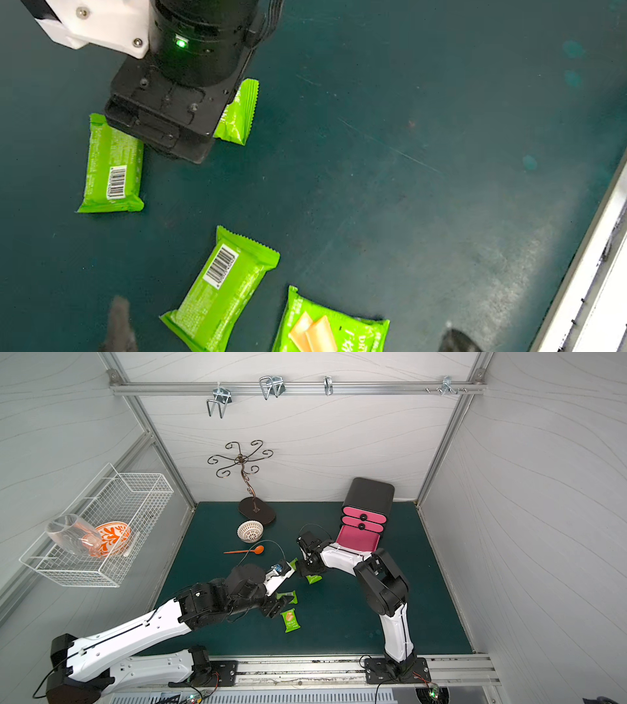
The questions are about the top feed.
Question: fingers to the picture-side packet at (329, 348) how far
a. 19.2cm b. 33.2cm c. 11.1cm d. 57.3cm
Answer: a.

